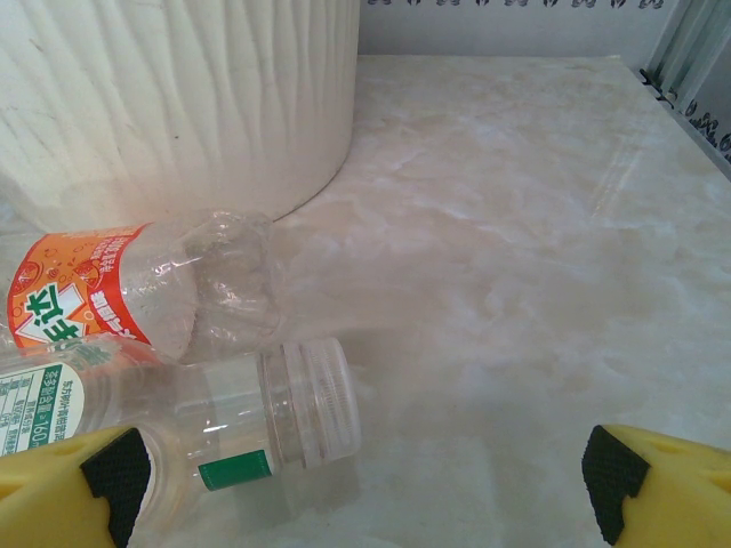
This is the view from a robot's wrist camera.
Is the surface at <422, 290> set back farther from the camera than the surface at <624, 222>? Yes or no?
no
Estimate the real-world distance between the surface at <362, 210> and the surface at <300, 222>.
approx. 36 mm
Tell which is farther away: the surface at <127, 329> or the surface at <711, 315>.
the surface at <711, 315>
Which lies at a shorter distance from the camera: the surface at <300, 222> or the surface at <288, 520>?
the surface at <288, 520>
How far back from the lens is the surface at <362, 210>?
approx. 259 mm
